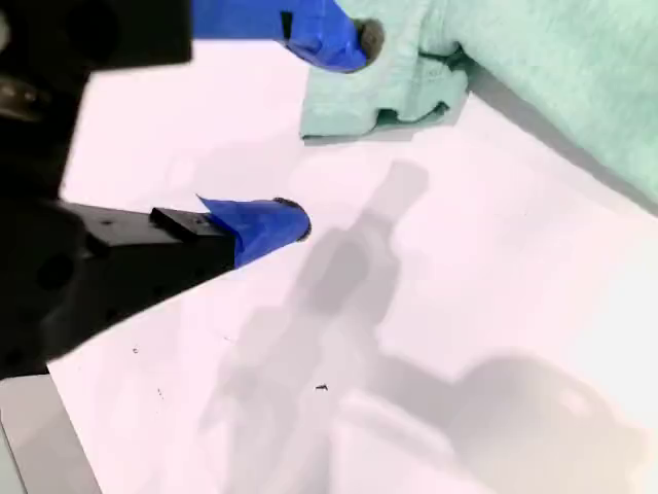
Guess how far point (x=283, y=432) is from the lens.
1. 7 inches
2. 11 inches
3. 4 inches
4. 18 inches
1
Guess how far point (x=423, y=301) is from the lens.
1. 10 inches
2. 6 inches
2
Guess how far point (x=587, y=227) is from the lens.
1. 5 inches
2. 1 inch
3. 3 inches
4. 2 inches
1
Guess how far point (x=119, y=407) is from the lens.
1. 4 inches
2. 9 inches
2
